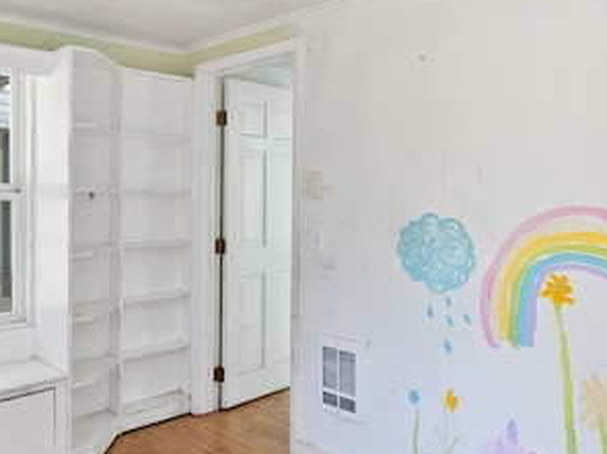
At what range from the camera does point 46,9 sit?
119 inches

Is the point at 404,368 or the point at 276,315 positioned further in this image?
the point at 276,315

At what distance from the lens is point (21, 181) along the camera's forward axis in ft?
10.6

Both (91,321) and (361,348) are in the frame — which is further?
(91,321)

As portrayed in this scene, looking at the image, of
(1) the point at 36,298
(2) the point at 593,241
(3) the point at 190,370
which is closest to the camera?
(2) the point at 593,241

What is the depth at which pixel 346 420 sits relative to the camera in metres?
2.97

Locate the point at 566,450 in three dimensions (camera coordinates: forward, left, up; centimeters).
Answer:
(222, -95, -80)

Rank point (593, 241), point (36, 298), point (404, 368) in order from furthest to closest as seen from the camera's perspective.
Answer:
1. point (36, 298)
2. point (404, 368)
3. point (593, 241)

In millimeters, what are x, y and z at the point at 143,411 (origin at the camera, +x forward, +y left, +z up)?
(3668, 978, -1119)

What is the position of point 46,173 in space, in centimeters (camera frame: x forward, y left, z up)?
(310, 135, 29)

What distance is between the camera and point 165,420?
3774 mm

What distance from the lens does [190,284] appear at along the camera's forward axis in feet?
12.6

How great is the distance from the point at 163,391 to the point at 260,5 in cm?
243

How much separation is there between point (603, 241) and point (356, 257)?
1109 millimetres

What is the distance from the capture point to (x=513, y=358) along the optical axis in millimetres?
2341

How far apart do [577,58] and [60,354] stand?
2.73 meters

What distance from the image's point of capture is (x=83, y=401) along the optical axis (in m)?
3.44

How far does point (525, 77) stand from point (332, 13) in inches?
42.4

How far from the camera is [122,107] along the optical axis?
3498mm

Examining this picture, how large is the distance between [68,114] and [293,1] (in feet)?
4.11

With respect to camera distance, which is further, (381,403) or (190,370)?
(190,370)

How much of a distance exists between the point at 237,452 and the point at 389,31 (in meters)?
2.35

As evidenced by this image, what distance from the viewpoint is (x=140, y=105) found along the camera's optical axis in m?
3.60
